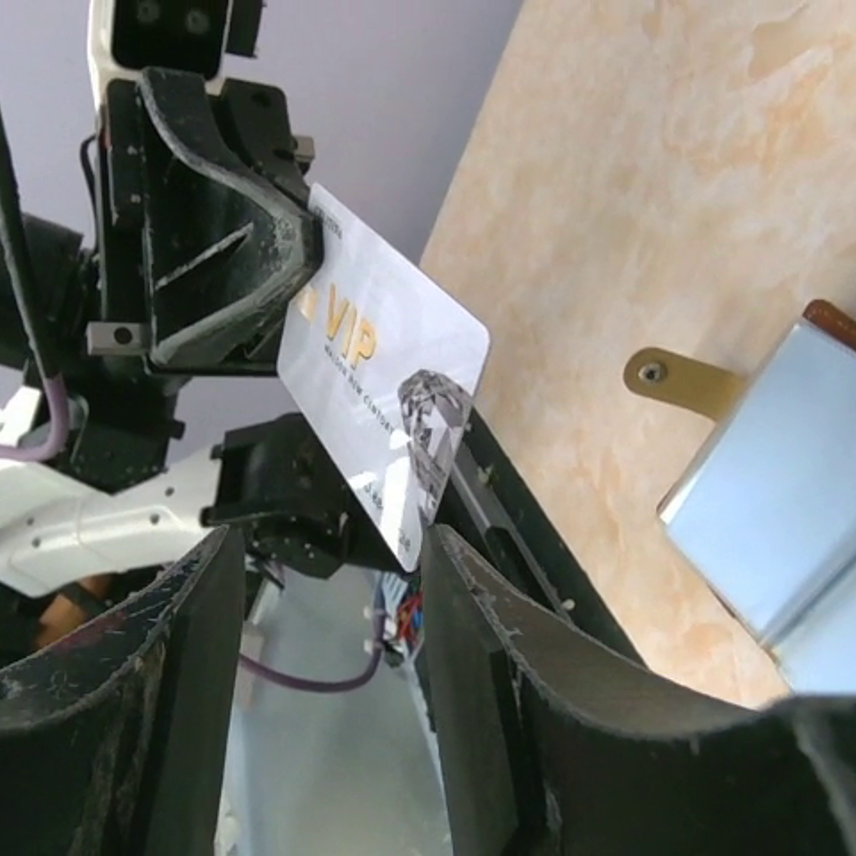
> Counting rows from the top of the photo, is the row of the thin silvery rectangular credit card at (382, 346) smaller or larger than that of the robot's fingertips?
smaller
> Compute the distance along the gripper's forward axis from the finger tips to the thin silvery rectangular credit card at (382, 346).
4.1 centimetres
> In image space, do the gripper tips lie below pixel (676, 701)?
no
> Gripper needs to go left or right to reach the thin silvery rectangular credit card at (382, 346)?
right
